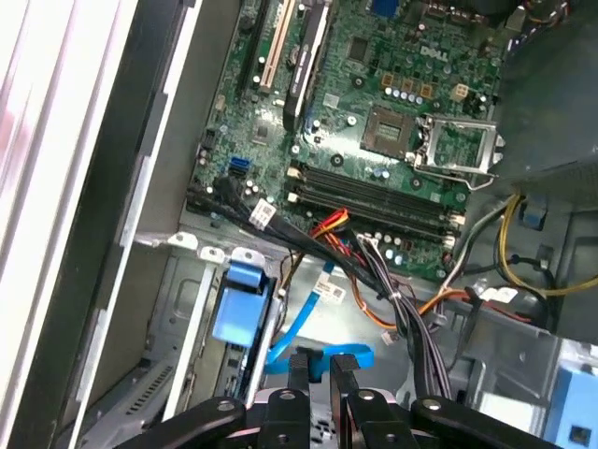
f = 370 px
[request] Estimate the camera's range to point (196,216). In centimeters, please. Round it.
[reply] Roughly 34 cm.
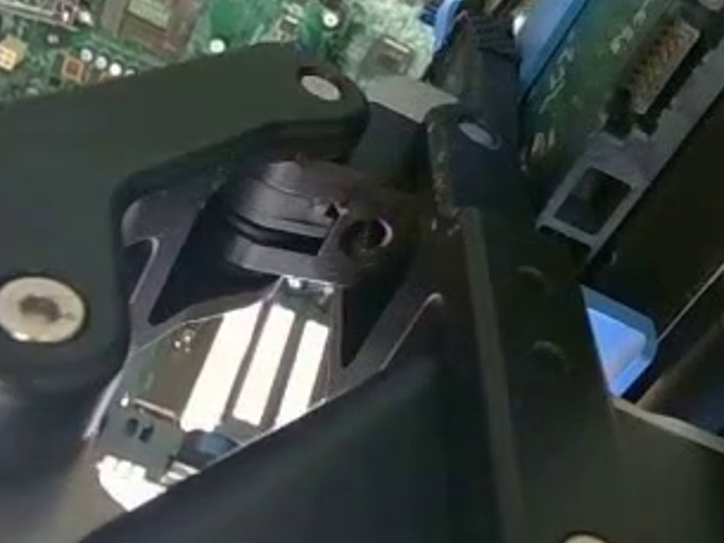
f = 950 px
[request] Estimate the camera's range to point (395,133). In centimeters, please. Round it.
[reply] Roughly 12 cm.
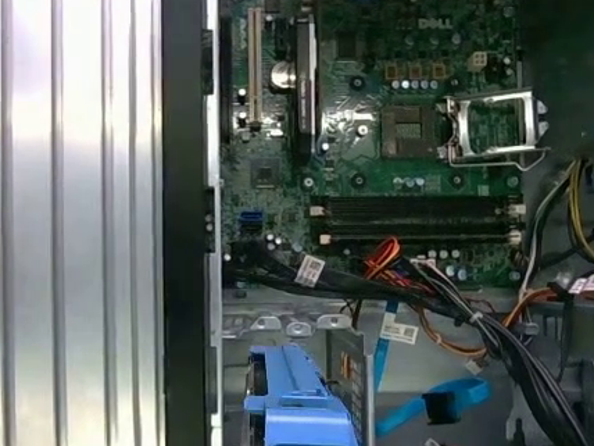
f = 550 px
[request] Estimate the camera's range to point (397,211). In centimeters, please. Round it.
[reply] Roughly 42 cm.
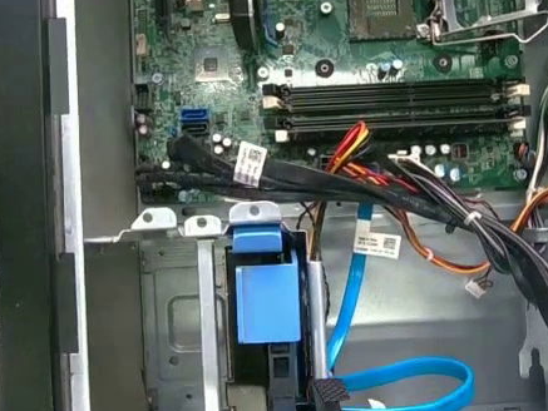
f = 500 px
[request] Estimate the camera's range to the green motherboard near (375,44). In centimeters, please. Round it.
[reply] Roughly 32 cm.
